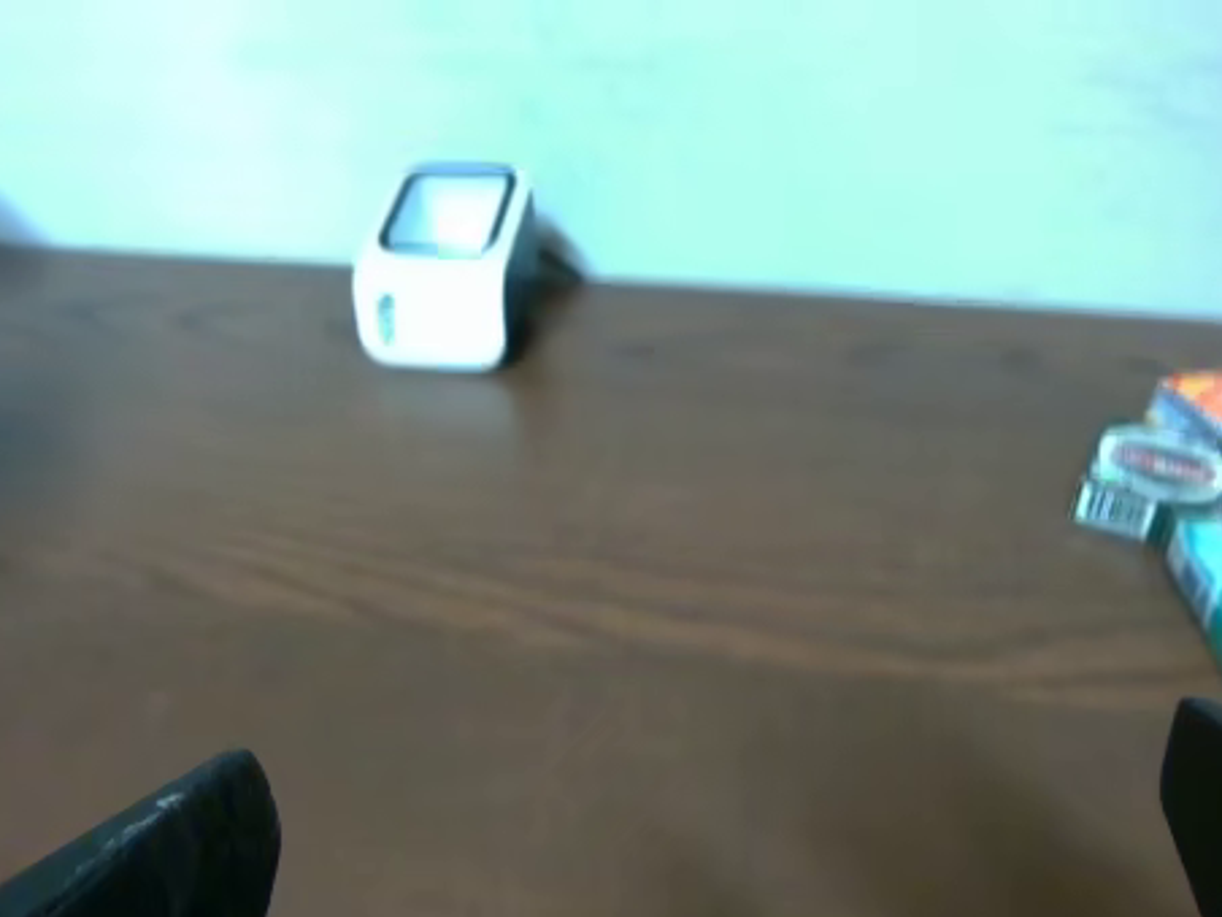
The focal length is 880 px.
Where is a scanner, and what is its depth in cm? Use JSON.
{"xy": [447, 263], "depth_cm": 48.0}
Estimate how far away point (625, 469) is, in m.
0.430
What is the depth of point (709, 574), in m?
0.366
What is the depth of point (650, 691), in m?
0.316
